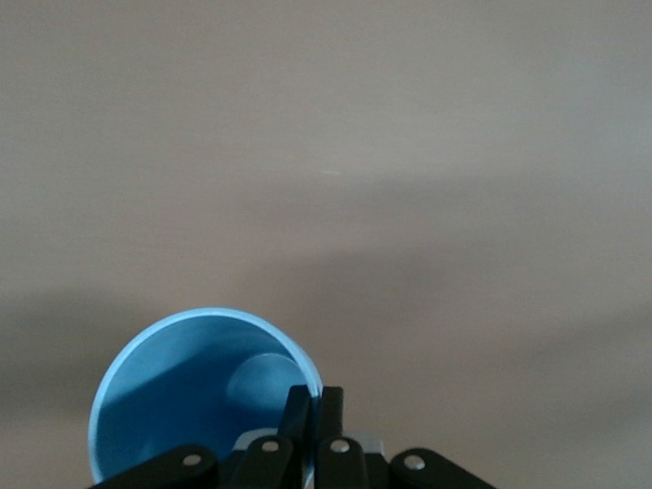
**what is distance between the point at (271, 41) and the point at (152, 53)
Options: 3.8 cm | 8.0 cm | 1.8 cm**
8.0 cm

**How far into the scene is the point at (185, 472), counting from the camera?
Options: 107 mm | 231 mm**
107 mm

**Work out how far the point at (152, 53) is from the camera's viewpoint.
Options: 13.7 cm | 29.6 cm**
29.6 cm

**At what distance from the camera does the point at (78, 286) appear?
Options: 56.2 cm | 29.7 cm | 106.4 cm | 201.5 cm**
29.7 cm

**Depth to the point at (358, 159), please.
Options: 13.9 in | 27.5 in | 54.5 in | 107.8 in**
13.9 in

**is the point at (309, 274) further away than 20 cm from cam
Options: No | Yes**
Yes

